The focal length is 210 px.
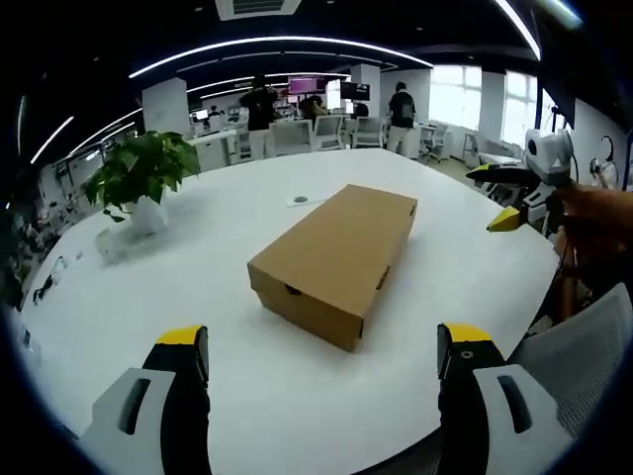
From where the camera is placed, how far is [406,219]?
32.0cm

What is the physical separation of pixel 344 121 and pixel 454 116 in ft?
11.047

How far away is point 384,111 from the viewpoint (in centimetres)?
594.0

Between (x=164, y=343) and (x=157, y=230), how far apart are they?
588 millimetres

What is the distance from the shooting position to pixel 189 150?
50.6 centimetres

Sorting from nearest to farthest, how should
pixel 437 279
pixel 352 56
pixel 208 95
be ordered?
pixel 437 279, pixel 352 56, pixel 208 95

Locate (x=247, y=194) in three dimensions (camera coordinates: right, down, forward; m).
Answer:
(-0.251, -0.136, 0.651)

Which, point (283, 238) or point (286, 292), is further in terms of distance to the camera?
point (283, 238)

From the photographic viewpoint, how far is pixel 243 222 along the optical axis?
0.502 metres

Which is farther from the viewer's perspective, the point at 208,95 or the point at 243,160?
the point at 208,95

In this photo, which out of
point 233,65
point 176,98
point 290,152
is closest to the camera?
point 290,152

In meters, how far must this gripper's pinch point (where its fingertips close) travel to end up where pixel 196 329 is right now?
0.074

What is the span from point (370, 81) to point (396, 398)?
721.3 centimetres

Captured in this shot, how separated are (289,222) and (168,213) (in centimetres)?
46.5

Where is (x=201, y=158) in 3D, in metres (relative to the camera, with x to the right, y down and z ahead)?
(-1.771, -1.109, 2.505)

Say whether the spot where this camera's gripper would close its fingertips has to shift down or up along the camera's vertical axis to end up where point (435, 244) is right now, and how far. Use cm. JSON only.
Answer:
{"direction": "up", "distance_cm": 3.0}

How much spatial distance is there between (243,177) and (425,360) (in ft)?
2.791

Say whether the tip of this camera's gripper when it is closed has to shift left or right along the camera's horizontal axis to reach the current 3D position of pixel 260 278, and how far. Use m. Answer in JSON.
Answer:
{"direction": "left", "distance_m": 0.074}

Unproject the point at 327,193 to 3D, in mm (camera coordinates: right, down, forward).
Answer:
(12, -127, 625)

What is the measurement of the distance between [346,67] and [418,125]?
3.727 meters

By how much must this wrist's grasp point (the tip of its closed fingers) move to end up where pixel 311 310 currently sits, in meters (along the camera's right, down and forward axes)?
(-0.011, 0.032, 0.096)

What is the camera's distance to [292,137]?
6.696 feet

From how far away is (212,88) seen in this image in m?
4.572

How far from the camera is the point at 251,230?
472 millimetres

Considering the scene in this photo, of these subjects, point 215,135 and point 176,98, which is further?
point 176,98

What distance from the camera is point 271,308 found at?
11.10 inches

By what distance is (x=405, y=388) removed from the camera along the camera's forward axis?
0.611 ft
